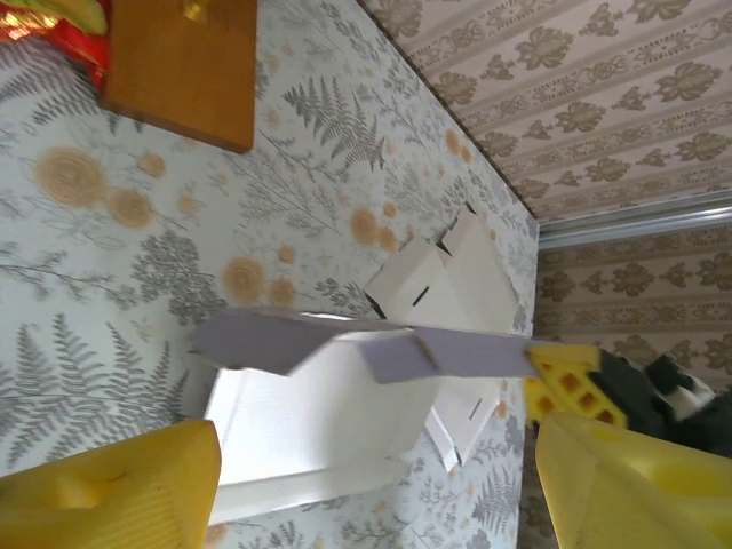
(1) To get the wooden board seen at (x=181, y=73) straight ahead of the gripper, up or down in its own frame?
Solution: You'd move up.
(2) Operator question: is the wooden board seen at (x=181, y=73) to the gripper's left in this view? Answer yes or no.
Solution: yes
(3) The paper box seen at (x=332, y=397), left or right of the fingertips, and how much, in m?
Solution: 0.035 m to the left, roughly.
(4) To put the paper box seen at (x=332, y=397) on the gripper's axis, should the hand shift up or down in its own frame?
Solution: The gripper should go down.
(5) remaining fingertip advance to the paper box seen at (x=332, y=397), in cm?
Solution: 23.3 cm.
